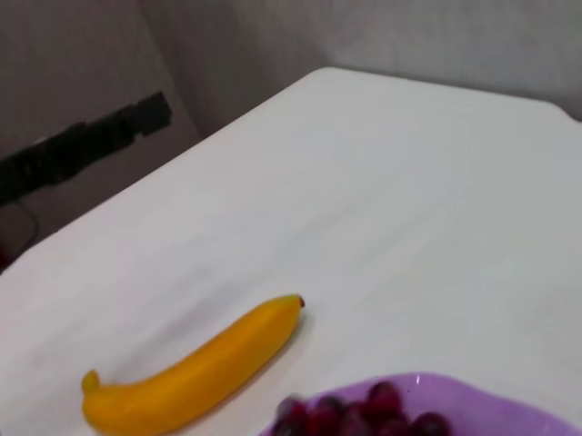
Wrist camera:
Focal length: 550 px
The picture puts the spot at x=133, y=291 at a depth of 559 mm.
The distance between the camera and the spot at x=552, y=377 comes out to 339 mm.
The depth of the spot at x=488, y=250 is 444 mm.
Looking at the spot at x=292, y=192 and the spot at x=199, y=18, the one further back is the spot at x=199, y=18.
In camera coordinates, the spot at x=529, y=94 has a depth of 614 mm.
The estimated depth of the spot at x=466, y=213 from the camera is 489 mm.
